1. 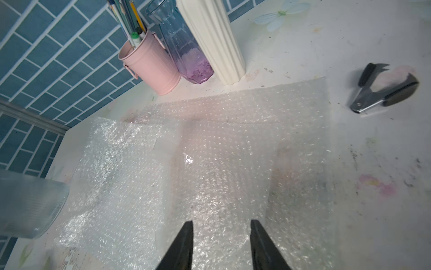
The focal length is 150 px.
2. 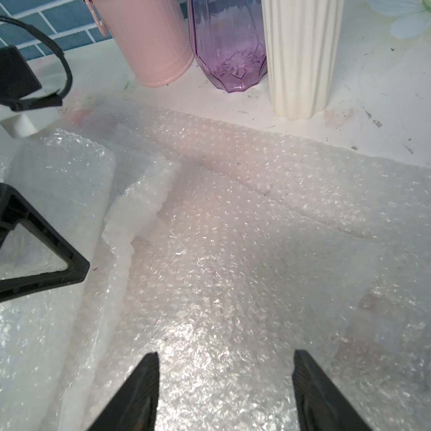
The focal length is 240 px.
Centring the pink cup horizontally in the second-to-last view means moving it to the right.
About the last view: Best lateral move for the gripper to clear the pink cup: right.
